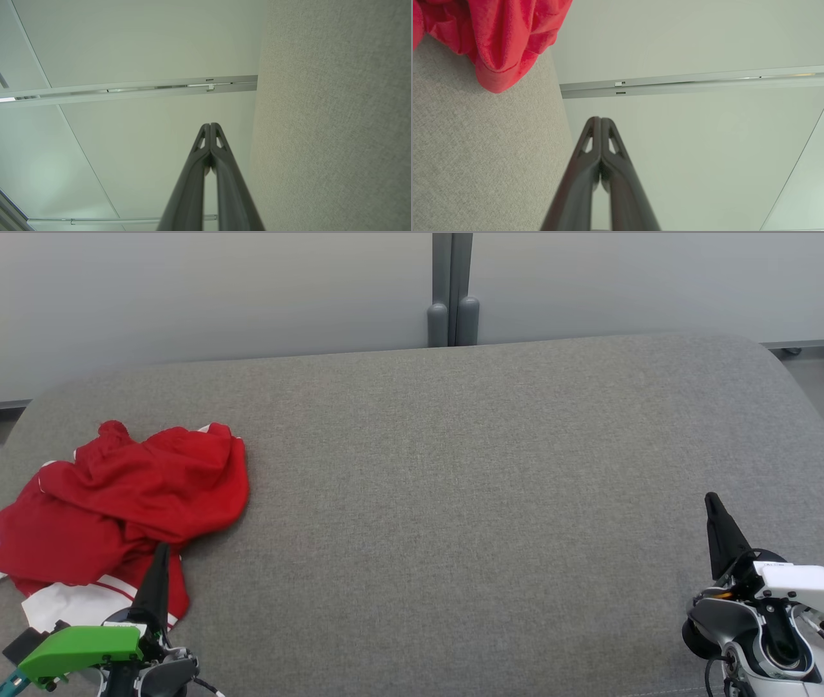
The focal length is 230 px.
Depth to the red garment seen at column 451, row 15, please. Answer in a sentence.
The z-distance from the camera to the red garment seen at column 451, row 15 is 113 millimeters.
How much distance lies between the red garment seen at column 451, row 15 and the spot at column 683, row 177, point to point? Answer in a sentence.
The red garment seen at column 451, row 15 and the spot at column 683, row 177 sit about 1032 millimeters from each other.
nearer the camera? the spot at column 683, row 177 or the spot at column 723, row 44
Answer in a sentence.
In the depth comparison of the spot at column 683, row 177 and the spot at column 723, row 44, the closer one is the spot at column 723, row 44.
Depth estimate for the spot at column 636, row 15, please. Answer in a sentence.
The spot at column 636, row 15 is at a depth of 631 millimeters.
